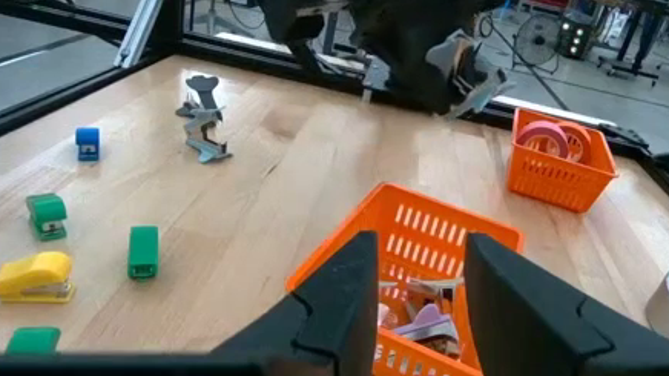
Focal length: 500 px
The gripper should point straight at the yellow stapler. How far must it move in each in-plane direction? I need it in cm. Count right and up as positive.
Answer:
-20.3, -9.5
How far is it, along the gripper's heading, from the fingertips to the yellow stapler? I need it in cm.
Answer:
13.6
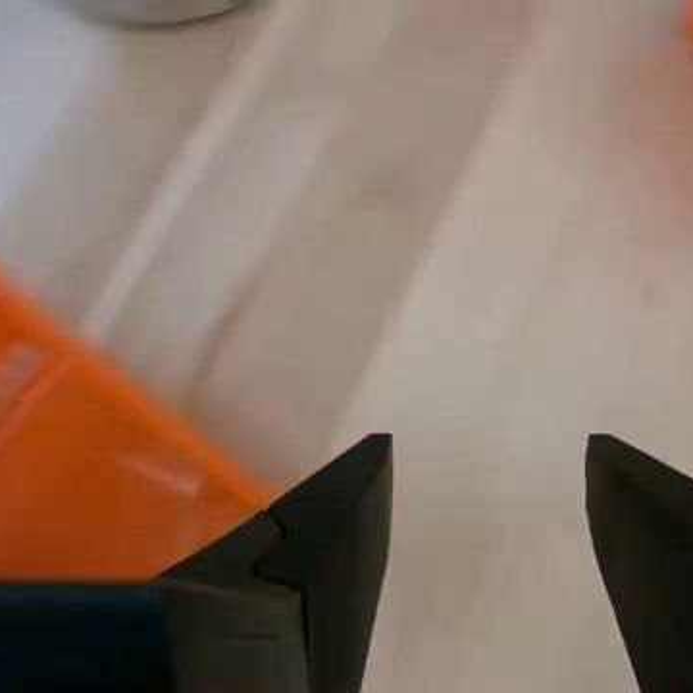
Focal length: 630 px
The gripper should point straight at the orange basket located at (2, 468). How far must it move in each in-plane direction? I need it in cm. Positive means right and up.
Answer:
-14.6, -4.6
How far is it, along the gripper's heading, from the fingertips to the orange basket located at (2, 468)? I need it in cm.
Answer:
7.5
